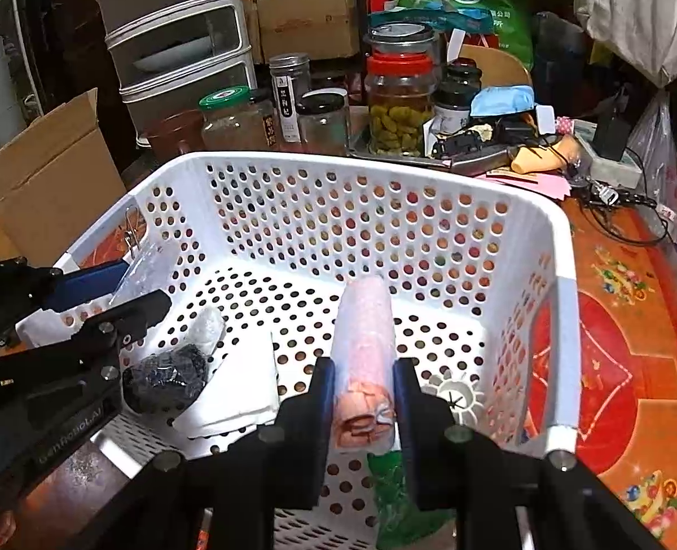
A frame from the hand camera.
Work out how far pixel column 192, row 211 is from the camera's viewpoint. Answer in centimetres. 29.3
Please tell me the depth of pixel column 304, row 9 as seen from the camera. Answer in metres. 0.650
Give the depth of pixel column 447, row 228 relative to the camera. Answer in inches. 8.7
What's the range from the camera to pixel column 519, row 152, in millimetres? 370
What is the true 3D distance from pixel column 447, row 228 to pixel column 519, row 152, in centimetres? 24.4
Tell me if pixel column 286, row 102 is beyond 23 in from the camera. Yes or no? no
